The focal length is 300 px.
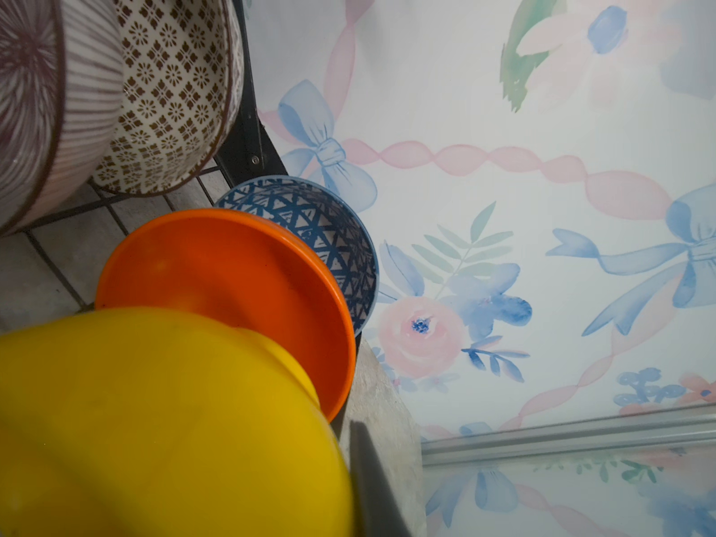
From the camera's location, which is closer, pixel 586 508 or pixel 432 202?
pixel 432 202

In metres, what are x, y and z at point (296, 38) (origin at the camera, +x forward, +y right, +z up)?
(0.283, -0.061, 0.206)

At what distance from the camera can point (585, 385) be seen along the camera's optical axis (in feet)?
1.51

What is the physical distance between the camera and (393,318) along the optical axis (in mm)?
437

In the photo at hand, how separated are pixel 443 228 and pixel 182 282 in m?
0.30

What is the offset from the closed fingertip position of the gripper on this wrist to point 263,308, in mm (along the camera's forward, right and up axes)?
(48, -35, 32)

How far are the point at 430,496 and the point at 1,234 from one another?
62.3 cm

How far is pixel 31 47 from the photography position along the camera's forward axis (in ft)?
0.31

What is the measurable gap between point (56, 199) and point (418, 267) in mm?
356

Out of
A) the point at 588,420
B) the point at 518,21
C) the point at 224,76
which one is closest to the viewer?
the point at 224,76

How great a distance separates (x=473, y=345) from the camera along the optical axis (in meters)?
0.45

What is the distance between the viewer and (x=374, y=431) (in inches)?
14.99

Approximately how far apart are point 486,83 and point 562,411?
1.499 ft

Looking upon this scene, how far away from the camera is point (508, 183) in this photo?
33.6 centimetres

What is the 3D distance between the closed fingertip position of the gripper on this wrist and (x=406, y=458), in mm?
420

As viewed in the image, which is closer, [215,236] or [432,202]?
[215,236]

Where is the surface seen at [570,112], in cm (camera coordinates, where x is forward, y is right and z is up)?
(30.2, 19.6, 13.6)

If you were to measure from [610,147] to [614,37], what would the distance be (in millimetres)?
86

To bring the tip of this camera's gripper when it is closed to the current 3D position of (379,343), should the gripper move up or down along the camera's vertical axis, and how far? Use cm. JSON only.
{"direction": "down", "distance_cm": 5.7}

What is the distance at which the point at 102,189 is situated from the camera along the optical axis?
0.433 ft

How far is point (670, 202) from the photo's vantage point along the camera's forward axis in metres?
0.34

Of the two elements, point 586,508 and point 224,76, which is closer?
point 224,76

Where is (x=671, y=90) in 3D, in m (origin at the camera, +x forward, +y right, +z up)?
(0.290, 0.269, 0.144)

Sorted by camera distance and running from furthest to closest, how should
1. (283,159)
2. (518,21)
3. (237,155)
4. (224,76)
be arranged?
(283,159)
(518,21)
(237,155)
(224,76)

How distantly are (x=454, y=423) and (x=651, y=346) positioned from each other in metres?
0.28

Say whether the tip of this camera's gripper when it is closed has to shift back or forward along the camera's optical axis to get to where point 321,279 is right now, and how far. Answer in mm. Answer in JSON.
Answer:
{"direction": "forward", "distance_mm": 22}

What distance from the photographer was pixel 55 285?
11.6 cm
